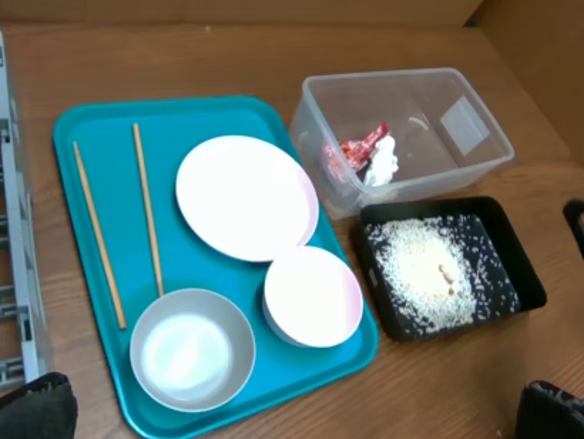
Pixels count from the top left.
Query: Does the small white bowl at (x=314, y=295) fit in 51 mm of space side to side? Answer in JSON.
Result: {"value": false}
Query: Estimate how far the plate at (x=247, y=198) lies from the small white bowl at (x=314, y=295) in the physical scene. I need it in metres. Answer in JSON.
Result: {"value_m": 0.153}
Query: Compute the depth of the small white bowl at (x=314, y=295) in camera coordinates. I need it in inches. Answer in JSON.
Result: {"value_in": 21.7}
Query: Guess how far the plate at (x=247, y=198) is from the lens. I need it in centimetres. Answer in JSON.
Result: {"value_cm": 59.8}
